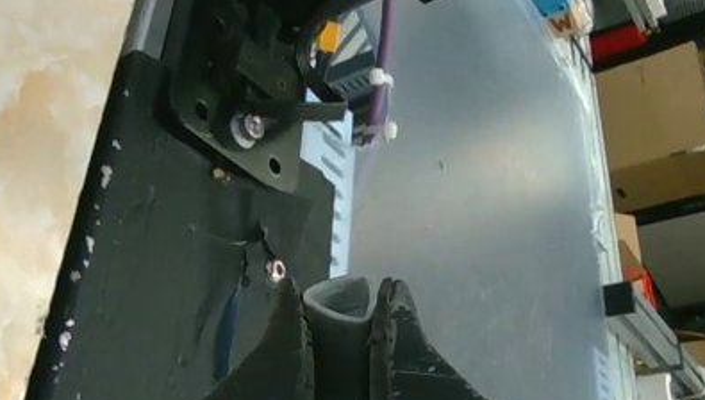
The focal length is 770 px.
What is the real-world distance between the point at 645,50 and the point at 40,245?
14.104 ft

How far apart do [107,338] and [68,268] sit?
0.076 ft

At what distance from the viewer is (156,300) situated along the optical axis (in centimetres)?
24.2

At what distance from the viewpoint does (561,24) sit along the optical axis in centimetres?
75.9

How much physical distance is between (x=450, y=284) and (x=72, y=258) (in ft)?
0.804

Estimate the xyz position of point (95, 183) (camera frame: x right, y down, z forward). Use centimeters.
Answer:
(-7.9, -0.5, 23.7)

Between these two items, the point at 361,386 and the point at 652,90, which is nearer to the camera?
the point at 361,386

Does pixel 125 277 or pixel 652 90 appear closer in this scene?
pixel 125 277

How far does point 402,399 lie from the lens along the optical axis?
0.292 ft

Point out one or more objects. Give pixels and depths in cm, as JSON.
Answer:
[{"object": "grey cap", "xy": [343, 318], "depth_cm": 12.2}]

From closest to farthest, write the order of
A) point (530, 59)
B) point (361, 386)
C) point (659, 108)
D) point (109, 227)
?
1. point (361, 386)
2. point (109, 227)
3. point (530, 59)
4. point (659, 108)

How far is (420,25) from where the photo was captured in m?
0.479

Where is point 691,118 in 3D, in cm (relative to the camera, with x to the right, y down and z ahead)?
(151.2, -36.3, 343.1)

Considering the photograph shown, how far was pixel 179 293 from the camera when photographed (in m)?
0.250

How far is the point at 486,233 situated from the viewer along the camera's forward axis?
1.605ft

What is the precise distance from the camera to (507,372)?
0.464 metres

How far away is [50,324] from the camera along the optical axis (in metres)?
0.212

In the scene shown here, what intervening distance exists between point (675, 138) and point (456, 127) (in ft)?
10.637
